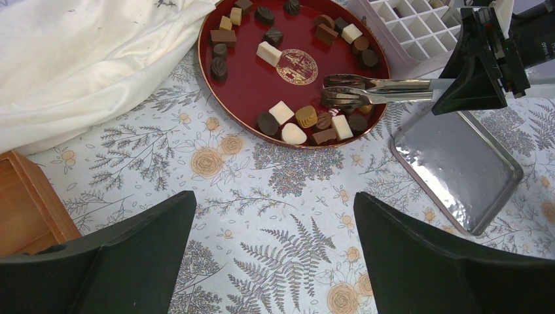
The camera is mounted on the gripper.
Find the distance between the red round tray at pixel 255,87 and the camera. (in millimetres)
Approximately 411 millimetres.
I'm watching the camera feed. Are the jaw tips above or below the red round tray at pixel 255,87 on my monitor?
Below.
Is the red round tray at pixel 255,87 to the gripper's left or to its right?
Left.
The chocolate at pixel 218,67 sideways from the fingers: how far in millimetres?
Left: 82 millimetres.
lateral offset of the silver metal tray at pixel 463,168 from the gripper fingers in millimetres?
Right: 299 millimetres.
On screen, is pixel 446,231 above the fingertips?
No.
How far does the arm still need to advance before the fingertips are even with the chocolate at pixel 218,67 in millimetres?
Approximately 270 millimetres.
